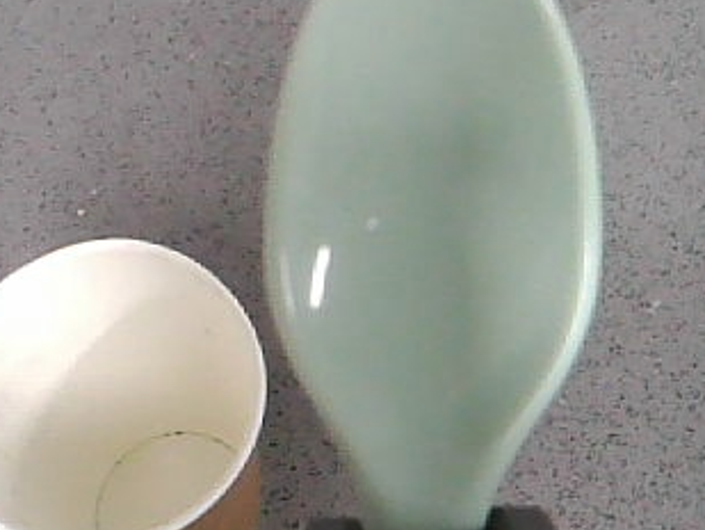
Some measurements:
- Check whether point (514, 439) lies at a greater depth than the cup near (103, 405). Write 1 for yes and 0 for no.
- 0
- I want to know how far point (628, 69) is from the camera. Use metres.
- 0.508 metres from the camera.
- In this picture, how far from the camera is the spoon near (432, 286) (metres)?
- About 0.121 metres.
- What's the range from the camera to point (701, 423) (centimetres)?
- Its depth is about 42.6 centimetres.
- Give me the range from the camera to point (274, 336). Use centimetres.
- Roughly 44.8 centimetres.
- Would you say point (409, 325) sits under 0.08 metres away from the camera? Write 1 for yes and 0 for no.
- 0
